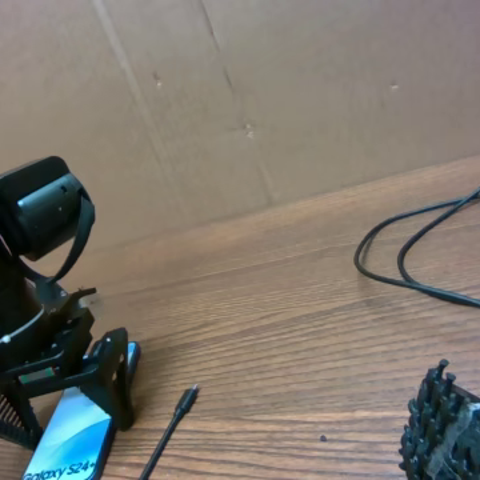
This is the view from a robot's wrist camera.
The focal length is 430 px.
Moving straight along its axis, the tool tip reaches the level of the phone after 17 centimeters.
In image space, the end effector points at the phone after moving down.
